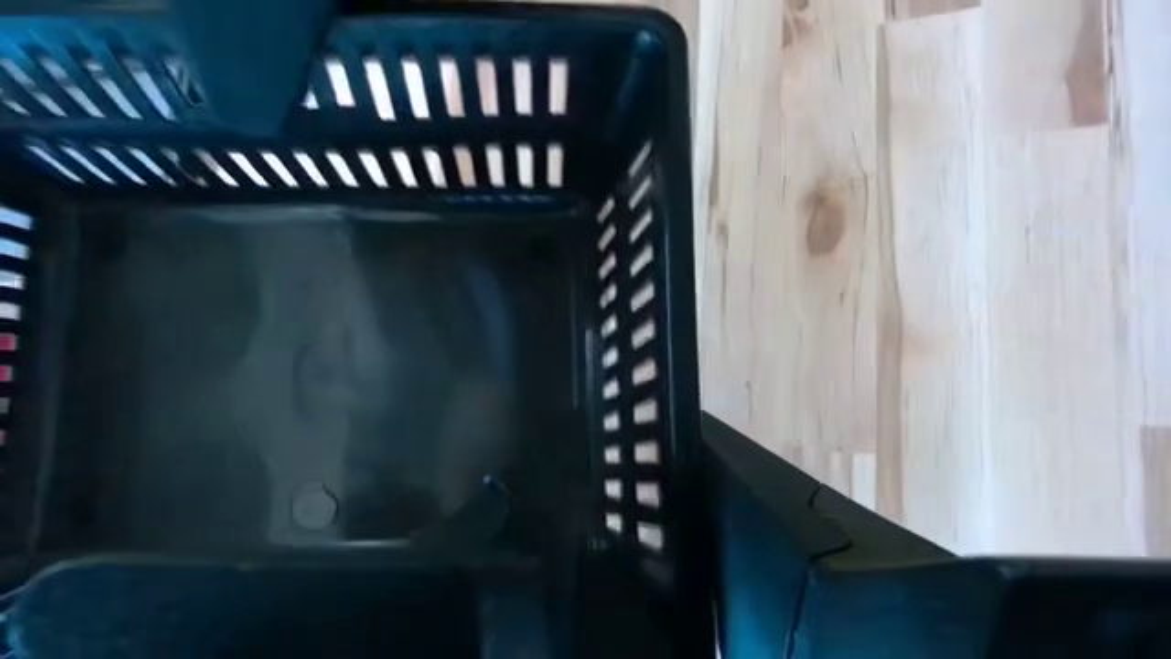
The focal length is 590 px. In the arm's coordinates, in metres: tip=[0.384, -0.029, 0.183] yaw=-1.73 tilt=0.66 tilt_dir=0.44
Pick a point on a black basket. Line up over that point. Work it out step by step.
Black basket: at (348, 313)
Where the gripper would land: (777, 442)
Offset right in the image ≈ -0.119 m
Offset up in the image ≈ 0.044 m
Image right, in the arm's axes = (cos(yaw), sin(yaw)) = (cos(-1.73), sin(-1.73)) = (-0.159, -0.987)
Image up, in the arm's axes = (-sin(yaw), cos(yaw)) = (0.987, -0.159)
Move = offset right * image right + offset up * image up = -0.119 * (-0.159, -0.987) + 0.044 * (0.987, -0.159) = (0.062, 0.110) m
New position = tip + move = (0.384, -0.029) + (0.062, 0.110) = (0.446, 0.081) m
Length of the move = sqrt(0.062^2 + 0.110^2) = 0.126 m
Already lined up (within 0.02 m)? 0.126 >= 0.02, so no
